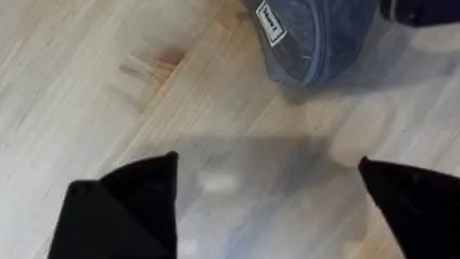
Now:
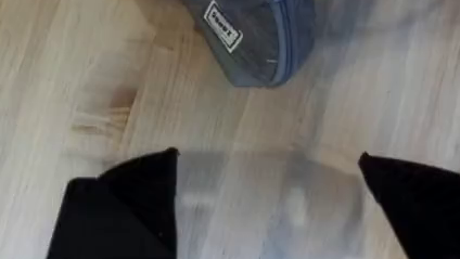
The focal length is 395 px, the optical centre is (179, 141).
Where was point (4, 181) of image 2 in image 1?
[53, 91]
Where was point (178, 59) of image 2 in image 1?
[230, 38]
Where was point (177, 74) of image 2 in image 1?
[225, 51]
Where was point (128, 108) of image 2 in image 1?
[173, 66]
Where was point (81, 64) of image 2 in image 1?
[147, 15]
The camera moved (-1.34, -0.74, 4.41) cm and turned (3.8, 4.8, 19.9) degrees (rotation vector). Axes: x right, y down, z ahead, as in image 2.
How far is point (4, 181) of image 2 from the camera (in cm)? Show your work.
Same point in image 1: (53, 91)
Lens distortion: small
With the camera's turn undone = (53, 91) rotated by (-3.8, -4.8, -19.9) degrees = (11, 169)
Shift in y = 169 - 181 = -12 px
Pixels from centre = 169 - 141 = 28 px
Depth = (focal length * move down - pixels from centre * move ahead) / shift = (395 * (-0.74) - 28 * 4.41) / (-12) = (-292.3 - 123.48) / (-12) = -415.78 / (-12) = 34.6 cm
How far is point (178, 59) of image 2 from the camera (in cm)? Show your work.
Same point in image 1: (230, 38)
Lens distortion: small
With the camera's turn undone = (230, 38) rotated by (-3.8, -4.8, -19.9) degrees = (164, 60)
Shift in x = 164 - 178 = -14 px
Pixels from centre = 164 - 179 = -15 px
Depth = (focal length * move right - pixels from centre * move ahead) / shift = (395 * (-1.34) - (-15) * 4.41) / (-14) = (-529.3 - (-66.15)) / (-14) = -463.15 / (-14) = 33.1 cm
